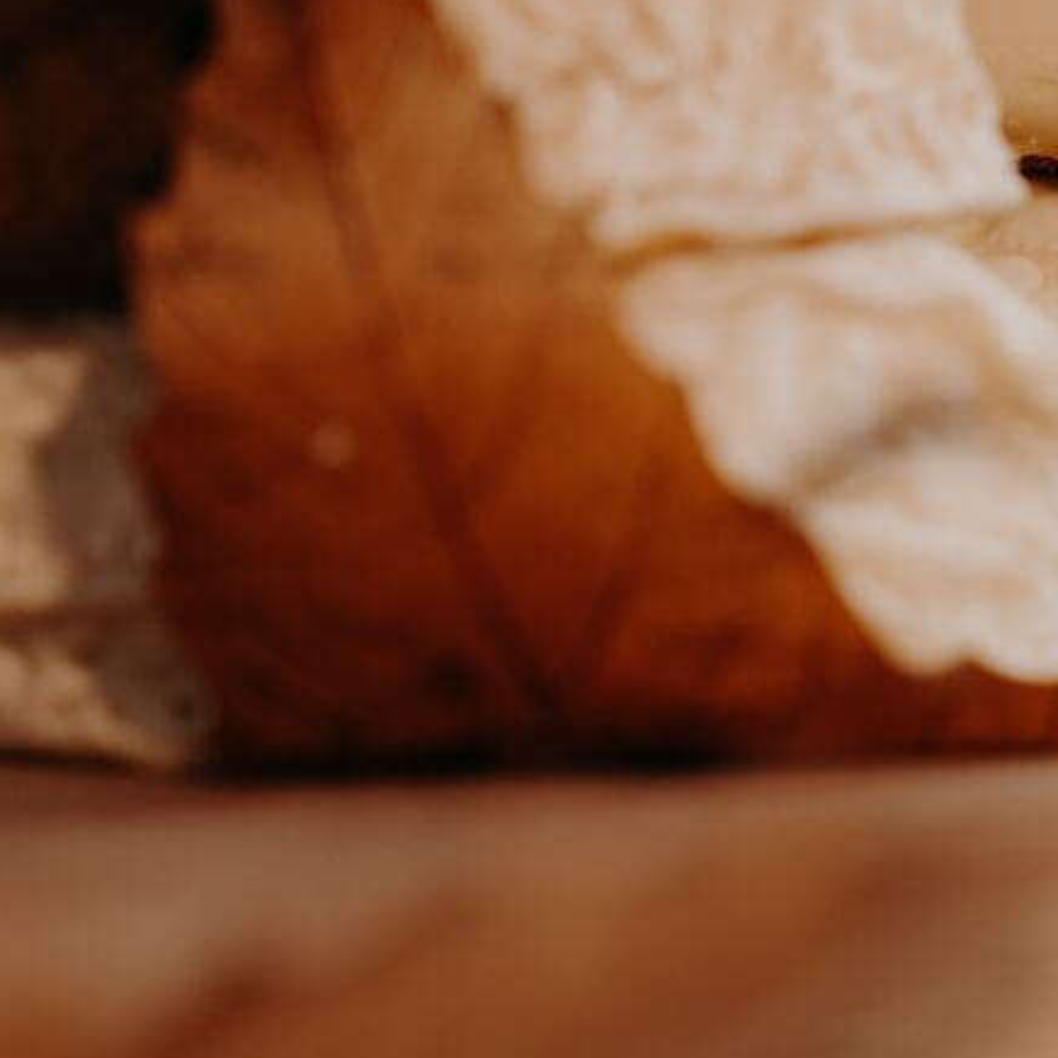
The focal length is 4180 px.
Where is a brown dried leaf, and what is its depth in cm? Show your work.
Location: (450, 428)
Edge pixels: (192, 88), (707, 753)
Apparent size = sqrt((707 - 192)^2 + (753 - 88)^2) = 841 px
Physical size: about 4.4 cm
Distance from the camera = focal length * physical size / apparent size = 4180 * 4.4 / 841 = 21.9 cm
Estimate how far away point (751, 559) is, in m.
0.217
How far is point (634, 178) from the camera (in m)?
0.222
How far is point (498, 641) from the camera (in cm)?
21.8
